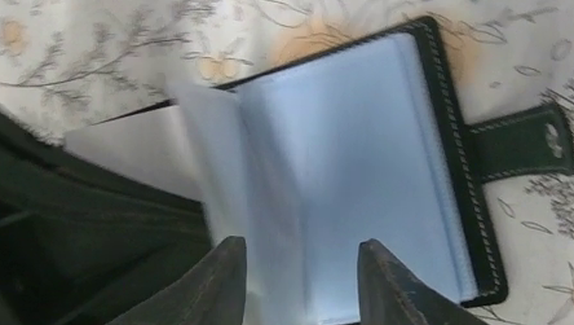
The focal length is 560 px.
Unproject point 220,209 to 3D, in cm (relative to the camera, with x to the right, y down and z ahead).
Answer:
(-2.3, 1.6, 19.5)

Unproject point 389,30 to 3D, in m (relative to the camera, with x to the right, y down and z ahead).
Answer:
(0.037, -0.048, 0.204)

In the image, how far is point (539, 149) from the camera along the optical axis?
18.7cm

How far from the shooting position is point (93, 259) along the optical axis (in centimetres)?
17.2

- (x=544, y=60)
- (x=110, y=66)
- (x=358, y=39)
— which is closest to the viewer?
(x=544, y=60)

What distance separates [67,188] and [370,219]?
10.6 cm

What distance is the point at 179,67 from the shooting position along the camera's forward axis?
23.6cm

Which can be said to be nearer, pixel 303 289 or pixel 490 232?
pixel 490 232

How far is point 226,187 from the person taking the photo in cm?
20.2

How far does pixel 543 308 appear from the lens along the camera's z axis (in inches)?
7.43

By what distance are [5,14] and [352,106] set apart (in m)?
0.175

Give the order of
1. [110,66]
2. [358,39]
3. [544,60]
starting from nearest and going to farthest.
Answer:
[544,60]
[358,39]
[110,66]

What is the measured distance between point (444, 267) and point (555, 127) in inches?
2.42

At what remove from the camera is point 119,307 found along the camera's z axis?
7.16 inches

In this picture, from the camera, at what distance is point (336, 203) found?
0.700 ft

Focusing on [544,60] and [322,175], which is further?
[322,175]

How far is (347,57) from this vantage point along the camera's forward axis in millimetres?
207

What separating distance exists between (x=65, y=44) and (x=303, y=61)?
0.377ft

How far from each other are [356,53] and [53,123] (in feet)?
0.478

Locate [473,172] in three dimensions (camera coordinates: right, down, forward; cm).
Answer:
(6.6, 0.4, 19.4)

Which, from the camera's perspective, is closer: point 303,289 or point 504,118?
point 504,118

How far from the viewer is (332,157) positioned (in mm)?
213

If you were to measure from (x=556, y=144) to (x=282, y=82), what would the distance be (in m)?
0.100
